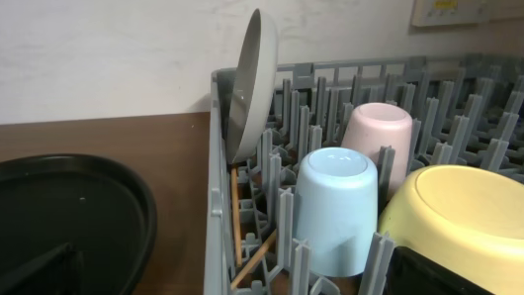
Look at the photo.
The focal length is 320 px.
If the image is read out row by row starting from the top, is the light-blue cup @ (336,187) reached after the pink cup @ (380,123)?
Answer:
yes
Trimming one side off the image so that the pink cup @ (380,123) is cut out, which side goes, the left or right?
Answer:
right
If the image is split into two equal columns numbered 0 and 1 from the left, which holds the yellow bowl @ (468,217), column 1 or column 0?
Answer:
column 1
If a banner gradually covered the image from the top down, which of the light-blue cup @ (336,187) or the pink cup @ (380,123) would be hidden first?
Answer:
the pink cup
